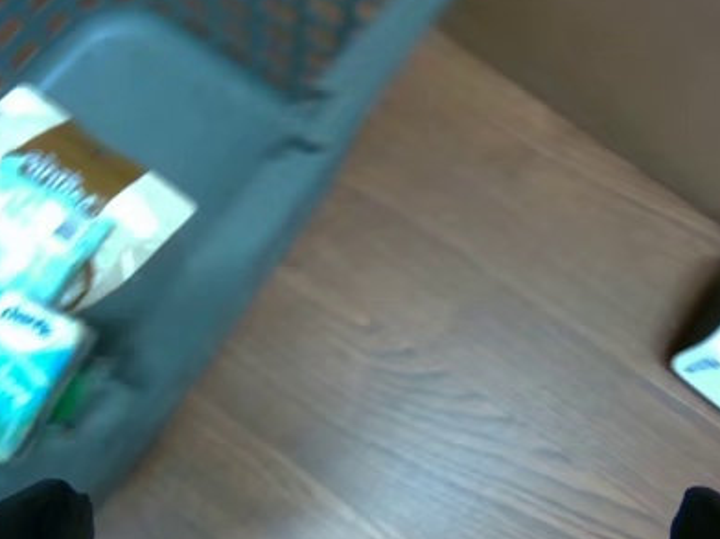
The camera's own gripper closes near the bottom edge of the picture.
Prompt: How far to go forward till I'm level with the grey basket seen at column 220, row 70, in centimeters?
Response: About 42.1cm, forward only.

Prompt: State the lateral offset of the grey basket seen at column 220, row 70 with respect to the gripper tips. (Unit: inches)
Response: 4.6in left, more or less.

